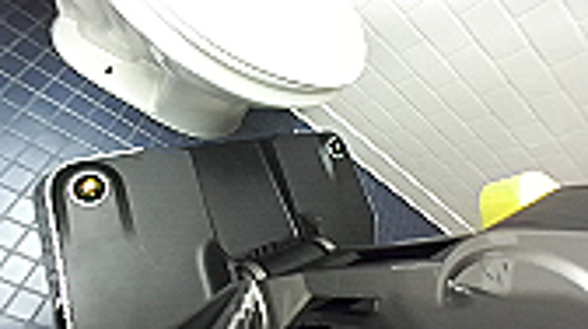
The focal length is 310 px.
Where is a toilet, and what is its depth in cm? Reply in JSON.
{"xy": [197, 61], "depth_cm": 47.0}
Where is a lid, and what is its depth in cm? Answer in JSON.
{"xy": [288, 40], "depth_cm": 55.1}
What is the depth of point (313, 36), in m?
0.588
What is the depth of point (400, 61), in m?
0.818
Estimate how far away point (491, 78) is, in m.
0.765
